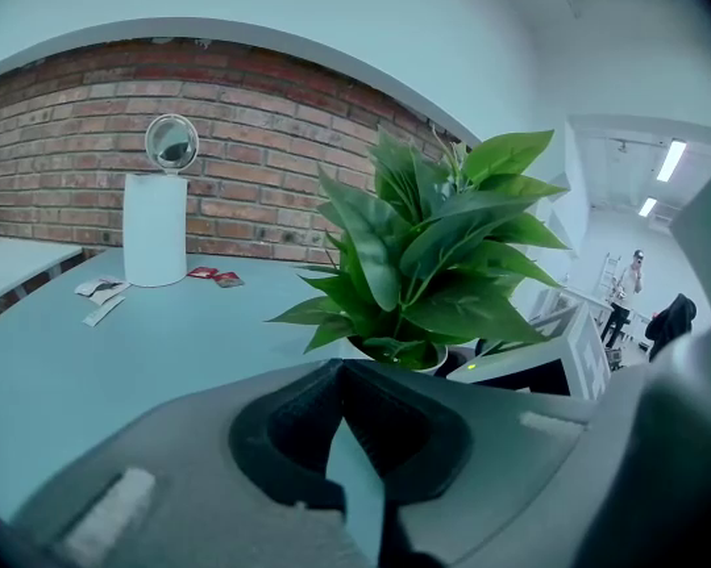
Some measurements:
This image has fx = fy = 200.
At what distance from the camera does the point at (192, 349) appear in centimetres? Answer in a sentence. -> The photo places the point at (192, 349) at a depth of 20.0 centimeters.
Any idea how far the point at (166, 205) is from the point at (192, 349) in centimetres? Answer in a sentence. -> Taking depth into account, the point at (166, 205) and the point at (192, 349) are 26.8 centimeters apart.
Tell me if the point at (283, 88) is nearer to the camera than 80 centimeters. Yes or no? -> yes
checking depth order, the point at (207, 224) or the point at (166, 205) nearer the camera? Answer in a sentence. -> Of the point at (166, 205) and the point at (207, 224), the one nearer the lens is the point at (166, 205).
